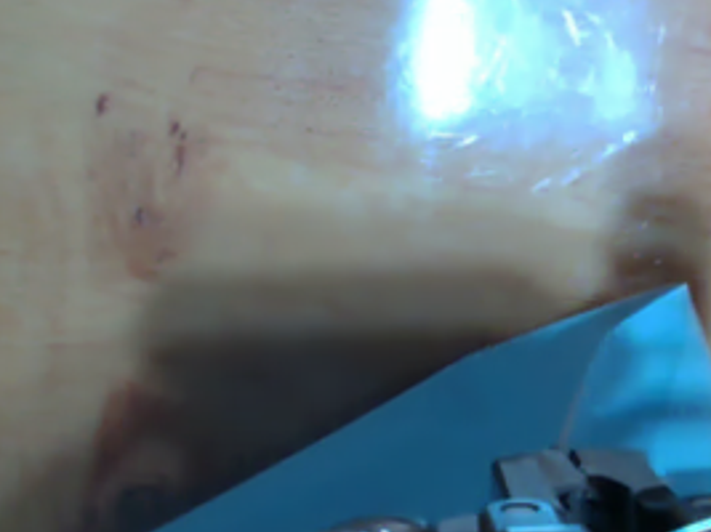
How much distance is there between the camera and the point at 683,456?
0.981 ft

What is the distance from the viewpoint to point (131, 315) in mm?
302

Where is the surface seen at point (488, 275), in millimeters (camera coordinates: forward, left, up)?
(300, -33, -2)

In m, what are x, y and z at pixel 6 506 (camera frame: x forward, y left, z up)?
(0.306, 0.087, -0.060)

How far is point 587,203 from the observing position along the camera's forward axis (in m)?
0.298

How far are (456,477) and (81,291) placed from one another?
104 mm

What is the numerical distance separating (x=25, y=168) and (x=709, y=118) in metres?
0.170

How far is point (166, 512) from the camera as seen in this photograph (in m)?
0.306

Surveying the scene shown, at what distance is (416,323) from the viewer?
0.987 ft

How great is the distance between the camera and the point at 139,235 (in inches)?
11.81

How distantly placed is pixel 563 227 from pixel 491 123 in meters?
0.031

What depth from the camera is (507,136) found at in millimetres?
297

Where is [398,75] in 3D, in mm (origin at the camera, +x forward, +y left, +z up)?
(296, -11, 47)

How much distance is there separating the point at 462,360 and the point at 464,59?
0.075 meters

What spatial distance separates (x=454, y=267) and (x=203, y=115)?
7.3cm

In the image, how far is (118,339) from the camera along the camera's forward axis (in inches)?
11.90

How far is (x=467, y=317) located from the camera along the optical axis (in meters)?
0.301

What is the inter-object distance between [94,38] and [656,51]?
0.139 meters
